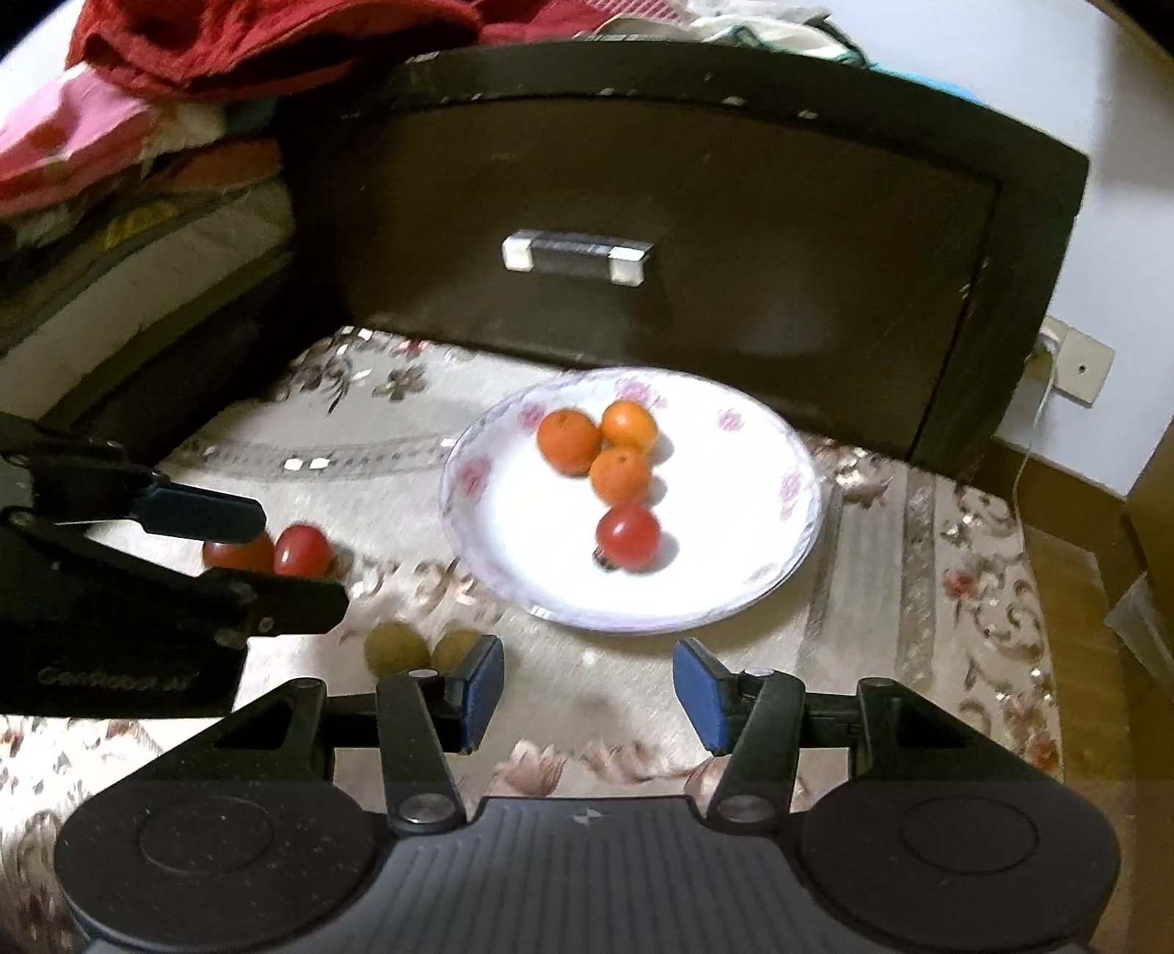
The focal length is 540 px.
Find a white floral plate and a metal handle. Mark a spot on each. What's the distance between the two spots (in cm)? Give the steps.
White floral plate: pixel (735, 501), depth ≈ 26.9 cm
Metal handle: pixel (556, 253), depth ≈ 29.0 cm
Difference across the image ≈ 17.3 cm
Depth difference = 29.0 − 26.9 = 2.1 cm
Straight-line distance = √(difference across the image² + depth difference²) = √(17.3² + 2.1²) = 17.4 cm
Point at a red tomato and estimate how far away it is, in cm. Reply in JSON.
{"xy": [303, 551], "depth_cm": 23.2}
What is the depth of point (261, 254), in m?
0.363
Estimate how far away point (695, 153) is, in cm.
23.3
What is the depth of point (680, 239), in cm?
27.1
